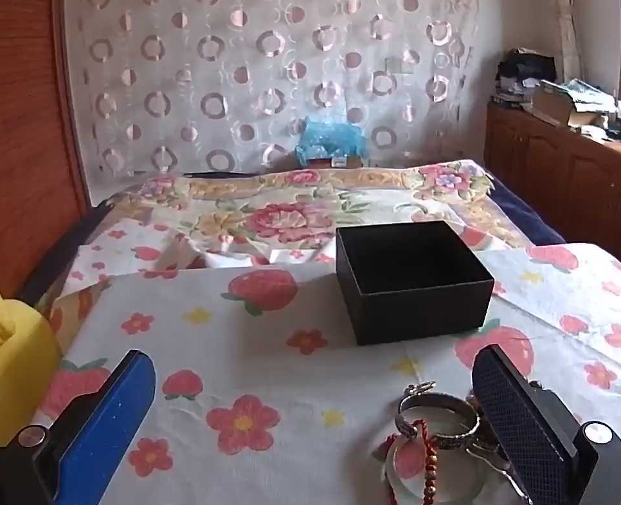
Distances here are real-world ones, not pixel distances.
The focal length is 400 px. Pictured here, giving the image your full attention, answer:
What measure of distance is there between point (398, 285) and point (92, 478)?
1.254ft

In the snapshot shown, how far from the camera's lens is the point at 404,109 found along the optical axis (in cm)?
211.4

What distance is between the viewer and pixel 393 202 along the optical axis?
1.33 metres

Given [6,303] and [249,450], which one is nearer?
[249,450]

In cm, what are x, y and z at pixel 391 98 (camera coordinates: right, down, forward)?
(46.1, -86.9, 209.3)

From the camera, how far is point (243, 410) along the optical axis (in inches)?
11.31

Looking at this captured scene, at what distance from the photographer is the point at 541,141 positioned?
5.562 feet

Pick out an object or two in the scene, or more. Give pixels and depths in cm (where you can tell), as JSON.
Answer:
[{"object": "pale green bangle", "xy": [433, 500]}, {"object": "silver bangle", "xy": [436, 417]}, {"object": "open black box", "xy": [414, 289]}, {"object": "floral bedspread", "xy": [303, 201], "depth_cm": 135.4}, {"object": "red beaded string", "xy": [423, 466]}]

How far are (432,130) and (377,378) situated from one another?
2136mm

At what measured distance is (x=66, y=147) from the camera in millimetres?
1113

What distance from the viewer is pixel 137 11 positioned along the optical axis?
170.9cm

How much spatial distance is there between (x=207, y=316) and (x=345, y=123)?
1.96m

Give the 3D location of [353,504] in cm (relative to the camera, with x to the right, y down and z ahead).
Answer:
(2.7, 16.1, 21.5)

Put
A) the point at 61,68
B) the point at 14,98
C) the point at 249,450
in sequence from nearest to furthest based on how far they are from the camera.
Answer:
1. the point at 249,450
2. the point at 14,98
3. the point at 61,68

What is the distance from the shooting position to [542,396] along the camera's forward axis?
0.08 m

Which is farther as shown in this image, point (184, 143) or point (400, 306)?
point (184, 143)

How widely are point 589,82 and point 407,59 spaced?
3.538ft

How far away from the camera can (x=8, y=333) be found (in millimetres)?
451
